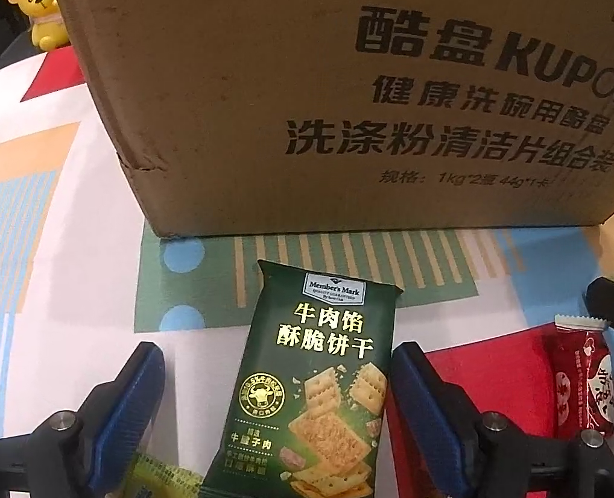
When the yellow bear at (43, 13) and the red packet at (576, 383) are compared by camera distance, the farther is the yellow bear.
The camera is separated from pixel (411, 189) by 124 millimeters.
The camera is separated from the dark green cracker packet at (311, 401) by 103 millimeters.
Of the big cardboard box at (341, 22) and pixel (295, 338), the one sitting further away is pixel (295, 338).
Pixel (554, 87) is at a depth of 83 millimeters.
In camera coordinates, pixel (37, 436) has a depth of 58 millimeters.
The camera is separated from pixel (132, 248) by 141 millimeters.
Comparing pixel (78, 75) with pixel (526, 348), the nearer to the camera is pixel (526, 348).
